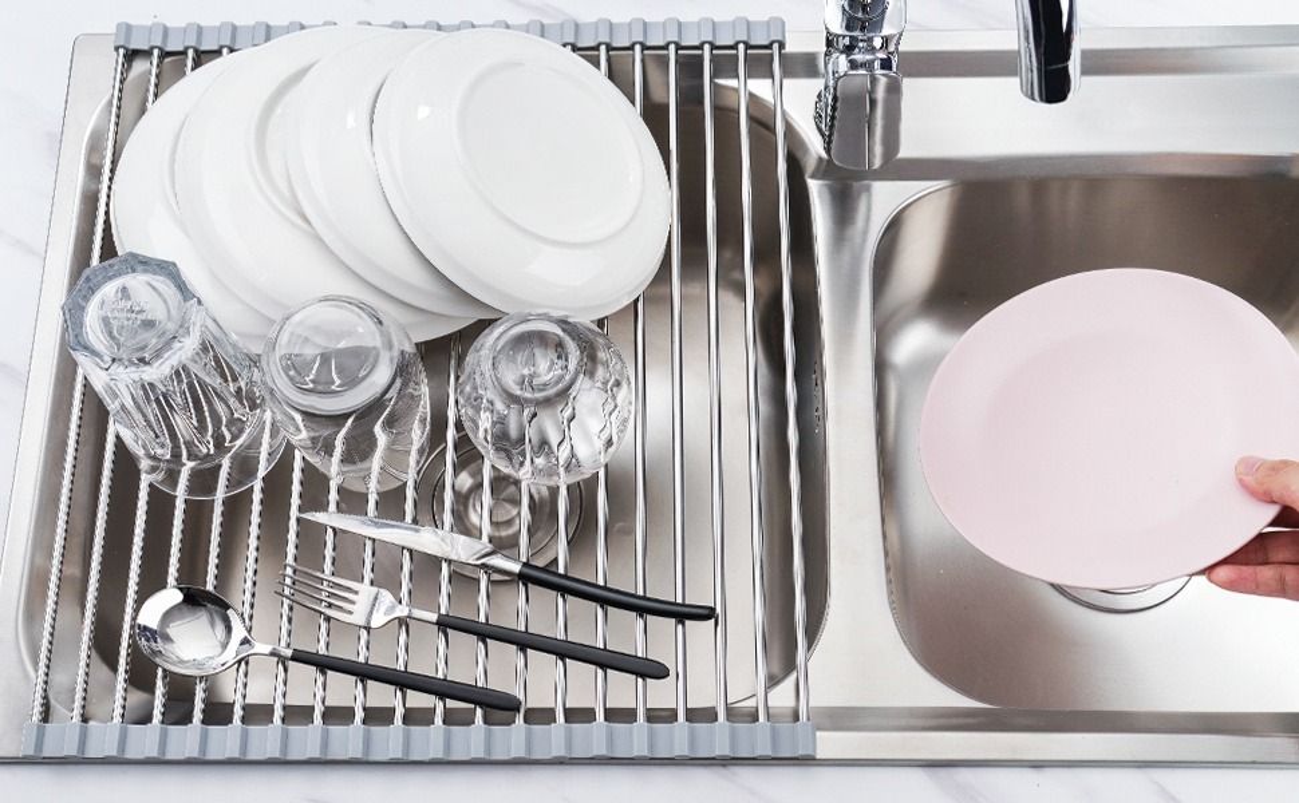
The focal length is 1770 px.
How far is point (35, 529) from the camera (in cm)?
98.7
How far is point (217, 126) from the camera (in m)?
0.93
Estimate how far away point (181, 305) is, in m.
0.88
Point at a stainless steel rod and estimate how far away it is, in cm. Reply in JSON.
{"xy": [678, 380], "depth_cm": 100.2}
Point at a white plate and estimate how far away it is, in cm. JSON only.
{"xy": [261, 189], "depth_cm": 92.3}
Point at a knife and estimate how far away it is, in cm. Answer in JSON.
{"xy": [504, 564], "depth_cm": 94.1}
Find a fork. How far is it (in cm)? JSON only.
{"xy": [391, 609], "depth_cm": 93.5}
